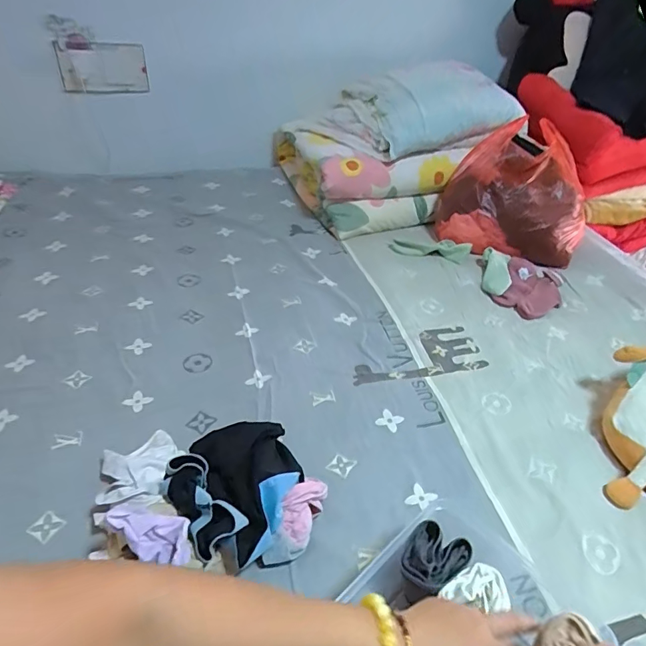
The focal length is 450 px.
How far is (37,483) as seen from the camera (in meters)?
0.690

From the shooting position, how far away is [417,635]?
15.31 inches

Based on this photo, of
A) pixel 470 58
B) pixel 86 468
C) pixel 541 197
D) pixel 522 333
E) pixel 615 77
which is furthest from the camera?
pixel 470 58

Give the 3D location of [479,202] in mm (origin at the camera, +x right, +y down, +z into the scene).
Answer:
(369, -284, 1068)

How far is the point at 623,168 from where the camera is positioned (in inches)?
51.83

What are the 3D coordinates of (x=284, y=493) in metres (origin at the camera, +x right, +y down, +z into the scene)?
(-0.052, 0.227, 0.599)

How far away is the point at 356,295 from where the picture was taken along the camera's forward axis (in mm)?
1032

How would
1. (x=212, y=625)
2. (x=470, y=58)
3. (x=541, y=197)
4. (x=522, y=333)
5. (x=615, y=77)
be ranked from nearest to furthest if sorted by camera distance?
(x=212, y=625), (x=522, y=333), (x=541, y=197), (x=615, y=77), (x=470, y=58)

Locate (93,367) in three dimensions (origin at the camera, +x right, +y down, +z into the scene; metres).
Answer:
(-0.443, 0.086, 0.873)

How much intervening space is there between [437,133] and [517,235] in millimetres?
329

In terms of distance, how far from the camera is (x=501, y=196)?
42.06 inches

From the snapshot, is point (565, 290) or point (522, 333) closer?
point (522, 333)

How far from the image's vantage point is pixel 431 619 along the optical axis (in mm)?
411

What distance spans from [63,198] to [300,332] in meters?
0.966

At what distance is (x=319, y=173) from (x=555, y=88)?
0.770m

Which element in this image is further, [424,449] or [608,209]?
[608,209]

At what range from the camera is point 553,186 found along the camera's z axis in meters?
1.069

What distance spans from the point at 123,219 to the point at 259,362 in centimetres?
76.8

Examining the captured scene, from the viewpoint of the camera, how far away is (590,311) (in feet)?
3.325

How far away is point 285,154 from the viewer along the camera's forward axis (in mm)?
1555

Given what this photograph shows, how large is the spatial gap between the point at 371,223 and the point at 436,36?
75.2 cm

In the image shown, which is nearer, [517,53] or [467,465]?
[467,465]

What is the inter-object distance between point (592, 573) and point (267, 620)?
48.1 cm
